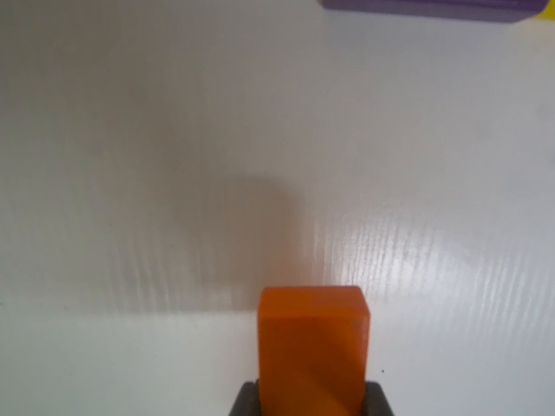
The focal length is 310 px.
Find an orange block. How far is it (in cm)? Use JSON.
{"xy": [313, 322], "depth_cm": 7.3}
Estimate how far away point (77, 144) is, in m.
0.096
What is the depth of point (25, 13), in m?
0.084
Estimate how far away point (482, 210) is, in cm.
11.3
